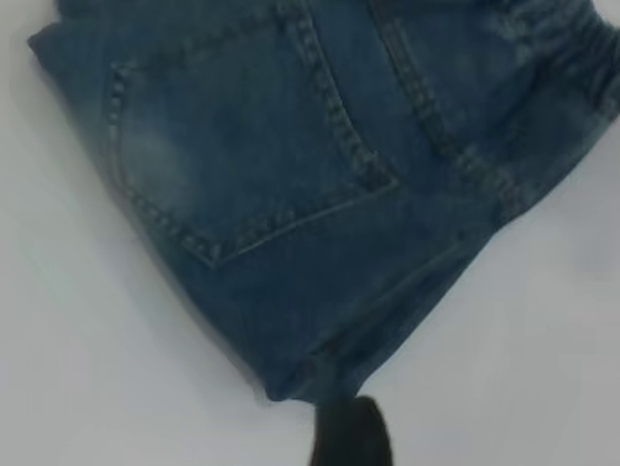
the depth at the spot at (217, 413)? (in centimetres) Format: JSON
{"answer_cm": 53.5}
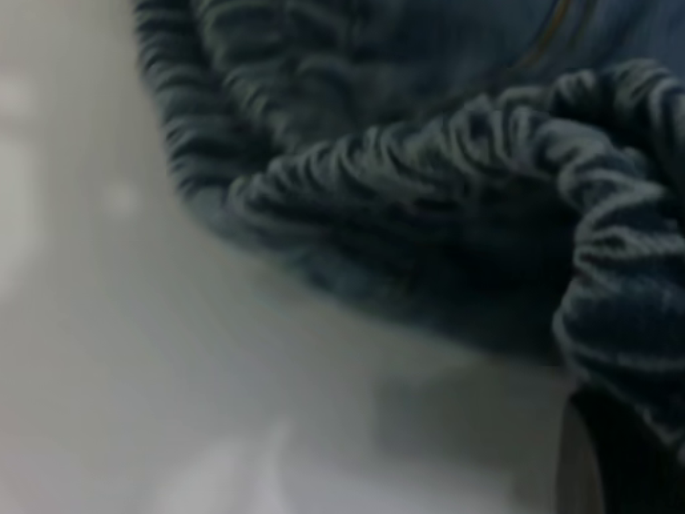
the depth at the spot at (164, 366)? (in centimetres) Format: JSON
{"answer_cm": 20.0}
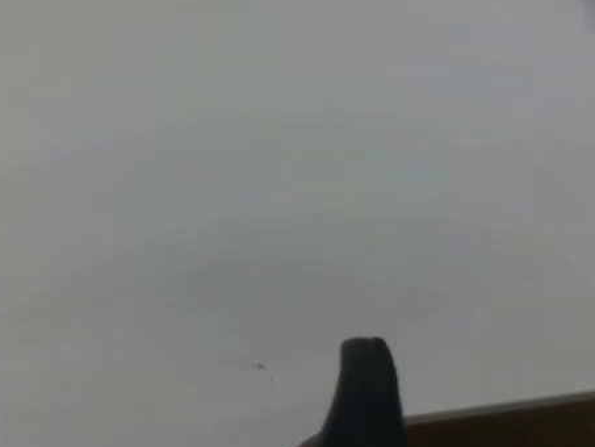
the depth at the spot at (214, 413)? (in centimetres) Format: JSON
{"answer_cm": 39.8}
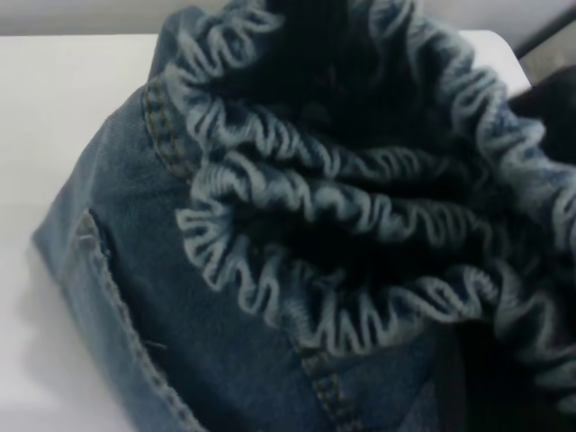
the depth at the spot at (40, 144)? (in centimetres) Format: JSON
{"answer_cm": 32.2}
